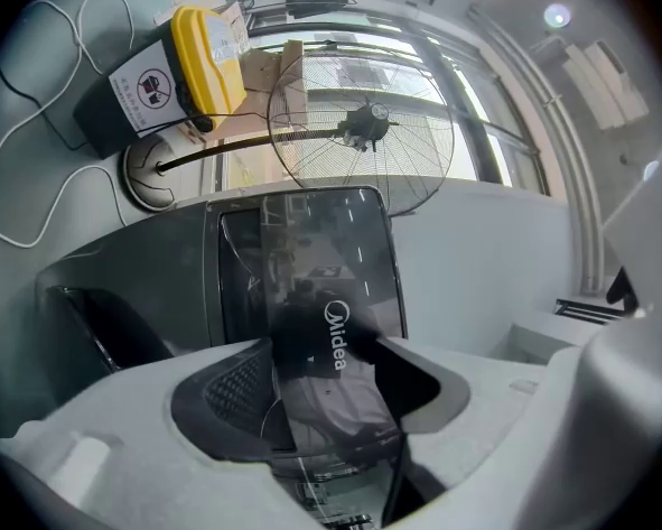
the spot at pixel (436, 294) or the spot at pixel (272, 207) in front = spot at pixel (272, 207)
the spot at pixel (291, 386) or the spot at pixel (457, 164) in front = spot at pixel (291, 386)
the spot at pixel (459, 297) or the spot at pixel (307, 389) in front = spot at pixel (307, 389)
